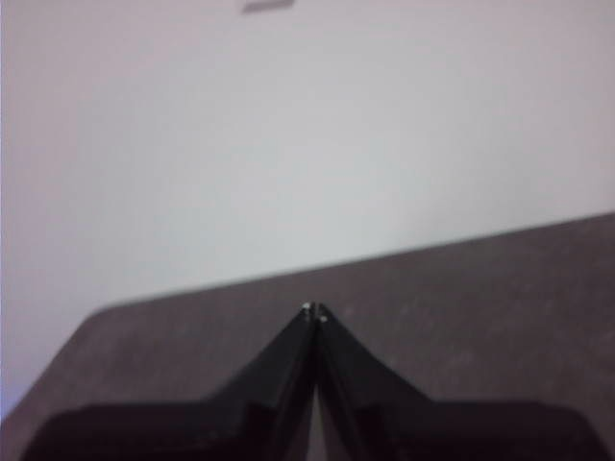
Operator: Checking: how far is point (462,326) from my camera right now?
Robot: 58.0 cm, roughly.
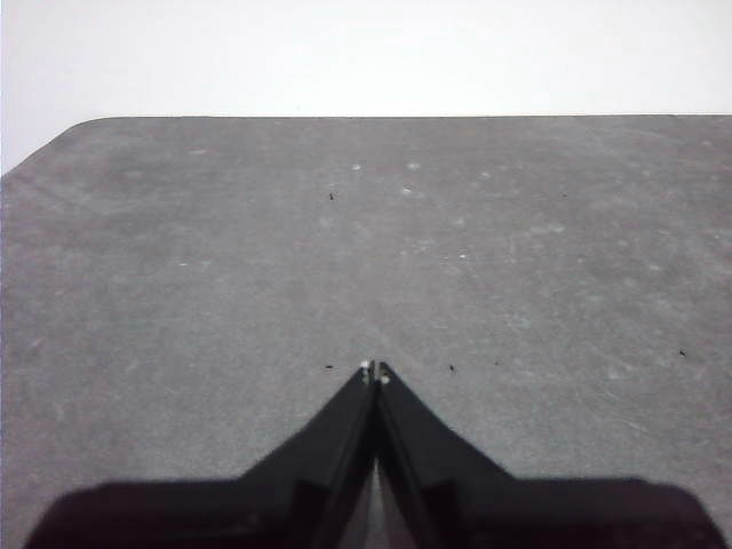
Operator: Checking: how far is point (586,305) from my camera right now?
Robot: 36.8 cm, roughly.
